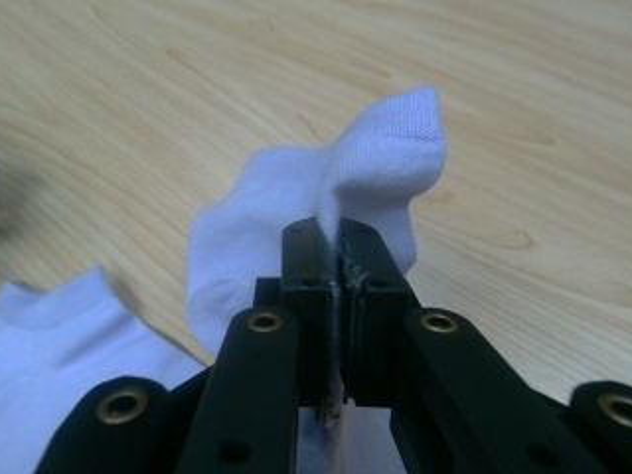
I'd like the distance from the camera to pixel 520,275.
I'd estimate 197 mm.
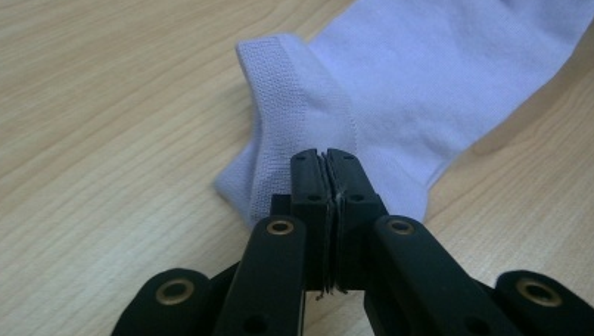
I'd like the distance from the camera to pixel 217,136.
I'd estimate 141 mm.
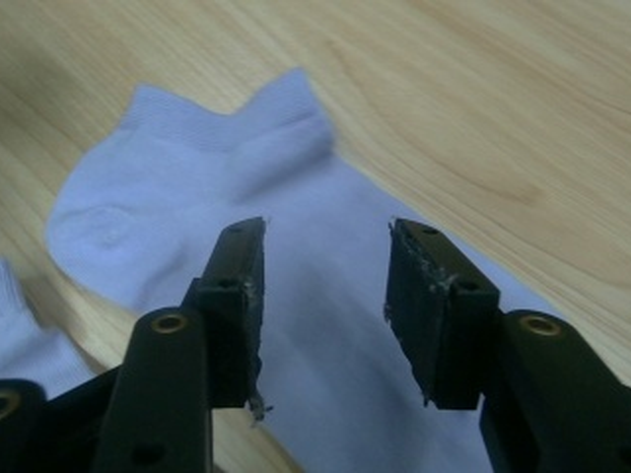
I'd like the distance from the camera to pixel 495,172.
I'd estimate 155 mm.
